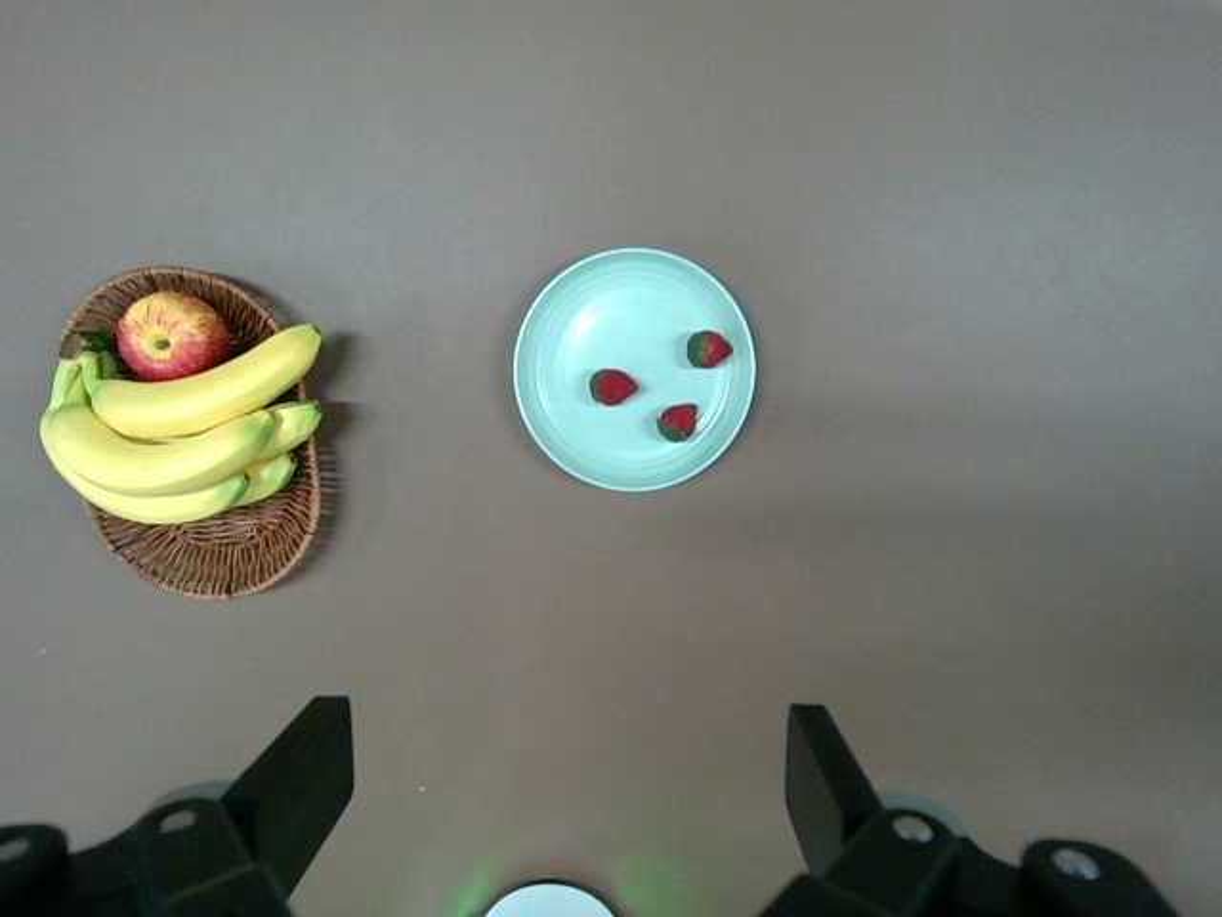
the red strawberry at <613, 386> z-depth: 60.5 centimeters
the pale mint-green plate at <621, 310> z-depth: 61.9 centimeters
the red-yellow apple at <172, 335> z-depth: 55.6 centimeters
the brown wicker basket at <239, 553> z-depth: 65.3 centimeters
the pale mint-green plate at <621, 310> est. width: 19.8 centimeters
